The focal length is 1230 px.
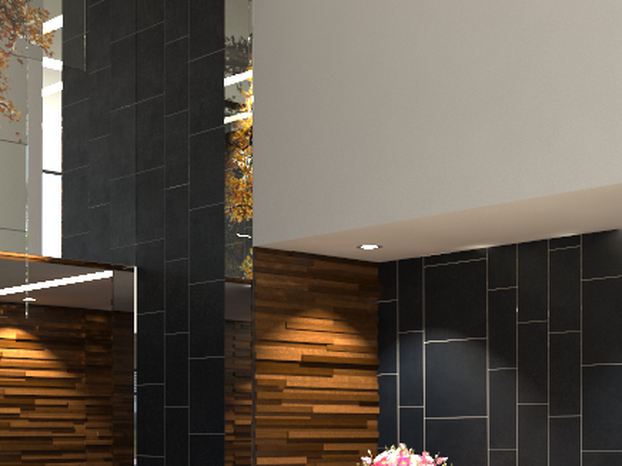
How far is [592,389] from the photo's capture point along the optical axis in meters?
8.19

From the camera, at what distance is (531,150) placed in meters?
7.20

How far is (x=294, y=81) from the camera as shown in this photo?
8.64 meters

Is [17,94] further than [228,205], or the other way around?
[228,205]

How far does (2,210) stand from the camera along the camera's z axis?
25.7 ft

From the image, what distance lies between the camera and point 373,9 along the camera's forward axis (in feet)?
26.9

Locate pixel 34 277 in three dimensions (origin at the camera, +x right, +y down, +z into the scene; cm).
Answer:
(-233, 37, 1030)

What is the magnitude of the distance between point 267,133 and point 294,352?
5.13 ft

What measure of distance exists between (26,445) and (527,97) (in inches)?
273

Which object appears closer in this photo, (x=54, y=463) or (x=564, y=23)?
(x=564, y=23)

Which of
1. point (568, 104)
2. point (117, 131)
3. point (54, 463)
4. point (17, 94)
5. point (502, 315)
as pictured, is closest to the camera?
point (568, 104)

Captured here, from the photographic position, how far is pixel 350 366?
30.6ft

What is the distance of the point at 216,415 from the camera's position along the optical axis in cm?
884

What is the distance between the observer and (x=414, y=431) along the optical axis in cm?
919

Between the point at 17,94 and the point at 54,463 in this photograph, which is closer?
the point at 17,94

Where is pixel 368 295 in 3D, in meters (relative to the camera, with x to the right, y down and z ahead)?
(0.44, 0.49, 9.52)

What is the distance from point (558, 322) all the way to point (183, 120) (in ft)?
10.4

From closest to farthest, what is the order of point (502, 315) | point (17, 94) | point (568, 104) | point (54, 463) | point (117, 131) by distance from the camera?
point (568, 104)
point (17, 94)
point (502, 315)
point (117, 131)
point (54, 463)

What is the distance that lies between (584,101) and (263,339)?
288 centimetres

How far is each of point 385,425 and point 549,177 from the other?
300cm

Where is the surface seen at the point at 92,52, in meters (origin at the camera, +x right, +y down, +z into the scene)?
(-1.69, -1.37, 9.67)

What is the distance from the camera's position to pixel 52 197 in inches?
364

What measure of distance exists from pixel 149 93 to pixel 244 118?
3.89 feet
